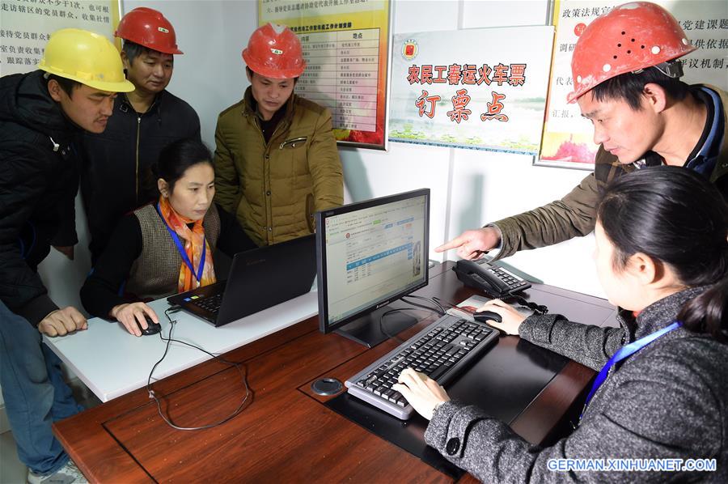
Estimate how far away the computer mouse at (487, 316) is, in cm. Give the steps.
Edges: (473, 317), (501, 316)
Real size parallel to the image plane ≈ 8.6 cm
Apparent size = sqrt((501 - 473)^2 + (317 - 316)^2) = 28 px
Focal length ≈ 470 px
Depth = focal length * real size / apparent size = 470 * 8.6 / 28 = 144.4 cm
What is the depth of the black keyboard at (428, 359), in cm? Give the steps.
Edges: (370, 405), (488, 326)
Real size parallel to the image plane ≈ 35.3 cm
Apparent size = sqrt((488 - 370)^2 + (405 - 326)^2) = 142 px
Depth = focal length * real size / apparent size = 470 * 35.3 / 142 = 116.8 cm
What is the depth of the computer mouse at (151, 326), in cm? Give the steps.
Edges: (141, 329), (161, 329)
Real size parallel to the image plane ≈ 5.8 cm
Apparent size = 161 - 141 = 20 px
Depth = focal length * real size / apparent size = 470 * 5.8 / 20 = 136.3 cm
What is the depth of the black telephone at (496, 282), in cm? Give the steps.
Edges: (456, 262), (522, 292)
Real size parallel to the image plane ≈ 27.0 cm
Apparent size = sqrt((522 - 456)^2 + (292 - 262)^2) = 72 px
Depth = focal length * real size / apparent size = 470 * 27.0 / 72 = 176.2 cm
